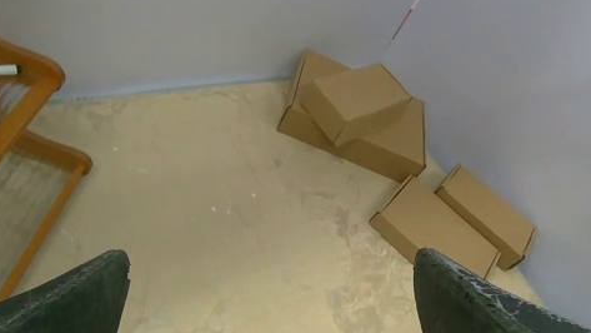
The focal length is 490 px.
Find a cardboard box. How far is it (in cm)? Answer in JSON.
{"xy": [509, 230], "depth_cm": 84.3}
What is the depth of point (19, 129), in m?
0.47
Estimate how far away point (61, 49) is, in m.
0.66
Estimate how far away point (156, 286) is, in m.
0.60
